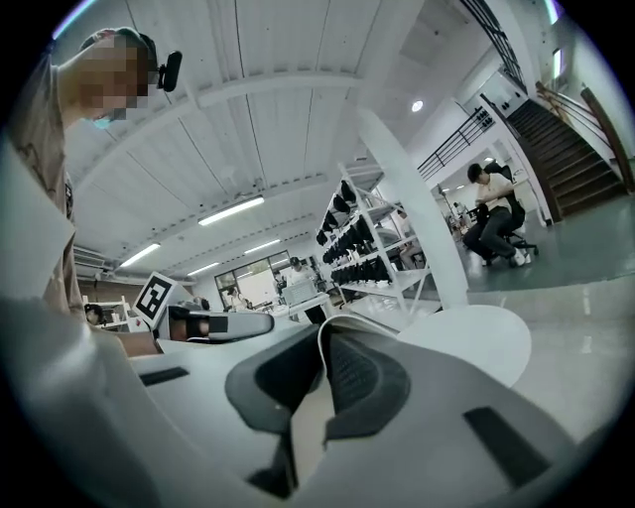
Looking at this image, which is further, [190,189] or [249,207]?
[249,207]

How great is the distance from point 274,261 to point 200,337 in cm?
486.9

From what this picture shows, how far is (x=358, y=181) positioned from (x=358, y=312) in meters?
2.10

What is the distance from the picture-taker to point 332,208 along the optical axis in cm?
208.4

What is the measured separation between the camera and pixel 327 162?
2.60 m

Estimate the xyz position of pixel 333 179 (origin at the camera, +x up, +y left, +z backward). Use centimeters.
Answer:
(146.0, -23.0, -286.6)

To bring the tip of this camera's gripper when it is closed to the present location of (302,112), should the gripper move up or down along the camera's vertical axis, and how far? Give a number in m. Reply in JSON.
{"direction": "up", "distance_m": 1.771}

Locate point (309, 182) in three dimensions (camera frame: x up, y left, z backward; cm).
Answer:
(139.1, 26.9, -285.7)

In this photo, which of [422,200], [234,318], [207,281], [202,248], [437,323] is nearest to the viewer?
[234,318]

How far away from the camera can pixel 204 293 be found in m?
4.18

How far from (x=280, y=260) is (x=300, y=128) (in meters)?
3.86

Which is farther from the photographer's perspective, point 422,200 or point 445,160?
point 445,160

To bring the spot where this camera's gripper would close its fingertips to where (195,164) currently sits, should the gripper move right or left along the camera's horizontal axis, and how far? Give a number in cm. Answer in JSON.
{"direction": "left", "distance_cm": 166.5}

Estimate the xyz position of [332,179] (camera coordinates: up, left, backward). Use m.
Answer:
(1.457, -0.209, -2.860)

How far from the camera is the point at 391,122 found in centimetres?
444.3

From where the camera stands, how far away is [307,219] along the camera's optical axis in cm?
471.7

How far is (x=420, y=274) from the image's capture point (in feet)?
4.85

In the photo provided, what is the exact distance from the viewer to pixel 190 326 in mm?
137

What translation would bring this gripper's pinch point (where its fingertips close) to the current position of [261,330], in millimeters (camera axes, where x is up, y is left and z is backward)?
(-35, 60, -42)

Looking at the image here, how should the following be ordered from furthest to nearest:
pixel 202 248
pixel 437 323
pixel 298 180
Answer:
1. pixel 202 248
2. pixel 298 180
3. pixel 437 323

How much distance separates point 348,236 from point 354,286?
3.432ft

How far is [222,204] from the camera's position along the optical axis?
2.51 m

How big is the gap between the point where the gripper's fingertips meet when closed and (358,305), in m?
3.04

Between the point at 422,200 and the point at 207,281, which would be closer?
the point at 422,200

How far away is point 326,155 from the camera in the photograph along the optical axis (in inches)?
94.83

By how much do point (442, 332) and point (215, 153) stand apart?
2.64m

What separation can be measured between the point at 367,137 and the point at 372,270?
150.9 cm
